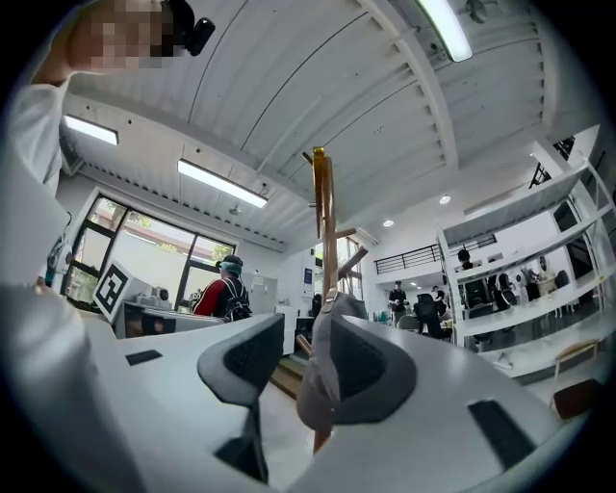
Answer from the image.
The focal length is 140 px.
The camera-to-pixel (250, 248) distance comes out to 3.46 metres.
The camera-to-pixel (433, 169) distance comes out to 1.53 metres.
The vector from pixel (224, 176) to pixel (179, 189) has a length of 1.08 metres.
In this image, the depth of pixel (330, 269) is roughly 0.30 metres.
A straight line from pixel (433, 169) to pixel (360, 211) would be 1.30 metres long.
